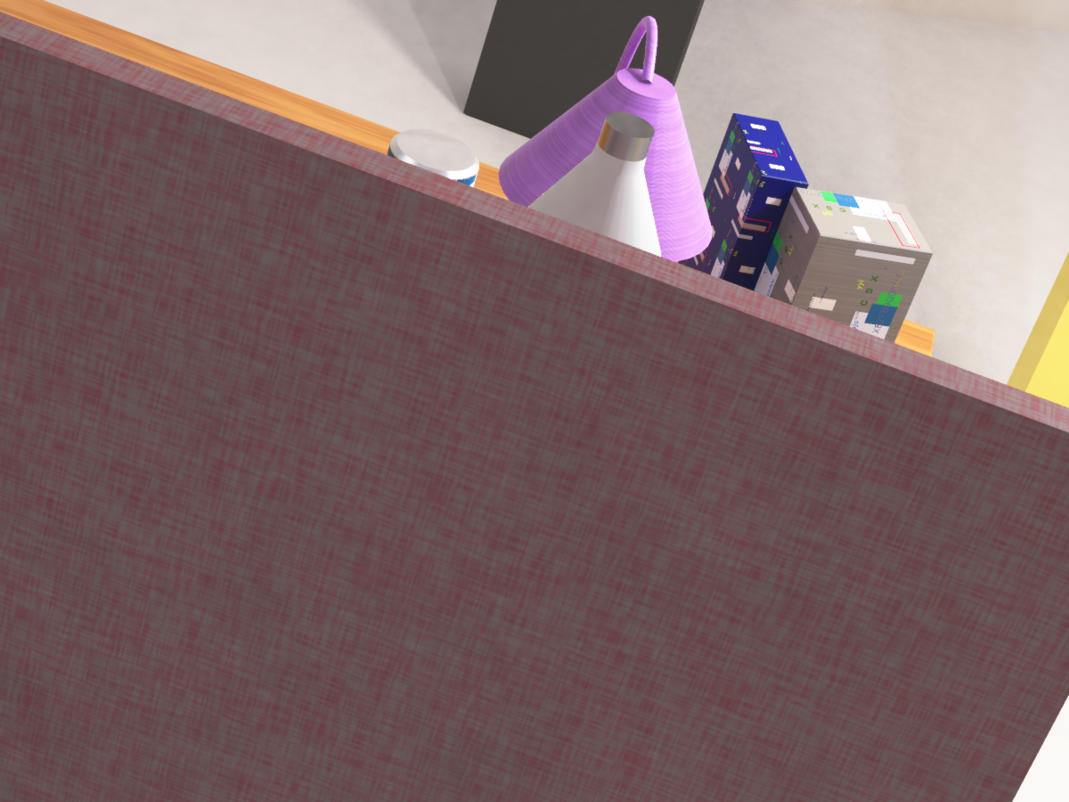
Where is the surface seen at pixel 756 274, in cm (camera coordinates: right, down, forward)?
(16.4, -9.3, 180.3)

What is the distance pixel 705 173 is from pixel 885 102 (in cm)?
61.3

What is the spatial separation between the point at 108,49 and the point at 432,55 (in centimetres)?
221.0

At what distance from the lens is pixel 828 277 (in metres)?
1.733

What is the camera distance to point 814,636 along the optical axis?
105.2 centimetres

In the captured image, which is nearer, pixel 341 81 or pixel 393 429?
pixel 393 429

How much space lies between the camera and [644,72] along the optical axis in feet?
5.191

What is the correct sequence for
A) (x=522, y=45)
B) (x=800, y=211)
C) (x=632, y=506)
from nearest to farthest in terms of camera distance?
(x=632, y=506) → (x=800, y=211) → (x=522, y=45)

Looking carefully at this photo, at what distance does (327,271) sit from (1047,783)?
2.157m

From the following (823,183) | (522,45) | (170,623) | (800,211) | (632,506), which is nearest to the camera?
(632,506)

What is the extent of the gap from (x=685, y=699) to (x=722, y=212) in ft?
2.587

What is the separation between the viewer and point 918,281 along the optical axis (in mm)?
1750

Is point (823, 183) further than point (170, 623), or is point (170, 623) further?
point (823, 183)

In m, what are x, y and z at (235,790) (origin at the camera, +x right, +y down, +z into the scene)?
(-0.143, 0.187, 1.169)

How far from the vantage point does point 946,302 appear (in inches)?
156.01

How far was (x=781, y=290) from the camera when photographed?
5.780 feet

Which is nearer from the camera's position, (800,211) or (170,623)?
(170,623)

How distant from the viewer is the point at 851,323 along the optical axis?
176.1cm

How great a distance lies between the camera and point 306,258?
1017mm

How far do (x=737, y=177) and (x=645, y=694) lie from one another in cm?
77.8

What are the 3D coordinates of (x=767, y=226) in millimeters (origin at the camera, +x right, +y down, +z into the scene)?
(170, -127, 1780)

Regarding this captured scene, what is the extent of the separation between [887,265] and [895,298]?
0.030 m

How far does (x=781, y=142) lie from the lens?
180.8 centimetres
